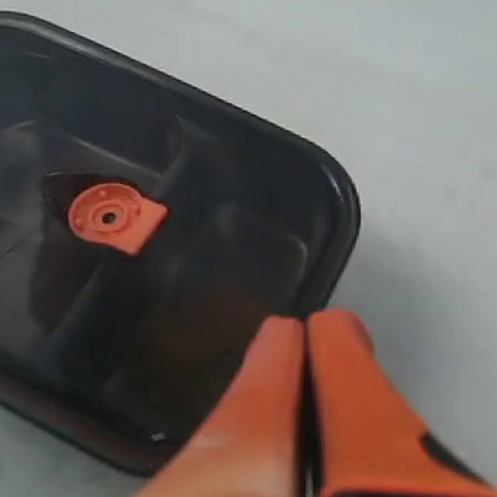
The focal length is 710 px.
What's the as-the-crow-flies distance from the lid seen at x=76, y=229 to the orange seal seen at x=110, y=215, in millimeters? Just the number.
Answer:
16
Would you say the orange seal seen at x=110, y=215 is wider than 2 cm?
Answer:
yes
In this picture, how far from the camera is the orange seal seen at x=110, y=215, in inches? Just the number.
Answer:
12.3
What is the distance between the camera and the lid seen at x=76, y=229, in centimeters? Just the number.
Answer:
30.6
